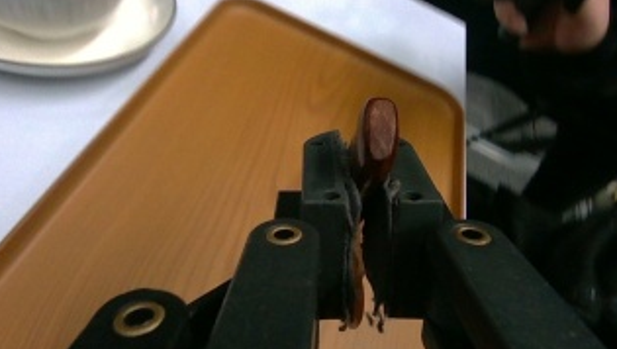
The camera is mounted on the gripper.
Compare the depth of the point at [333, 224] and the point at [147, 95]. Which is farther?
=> the point at [147, 95]
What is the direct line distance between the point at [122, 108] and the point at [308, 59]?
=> 18.7 cm
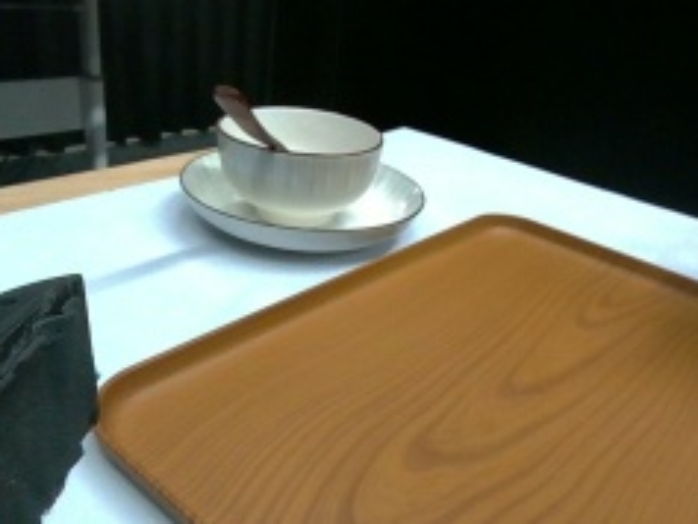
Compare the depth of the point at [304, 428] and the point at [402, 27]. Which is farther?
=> the point at [402, 27]
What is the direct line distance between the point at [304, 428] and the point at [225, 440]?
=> 3.5 cm
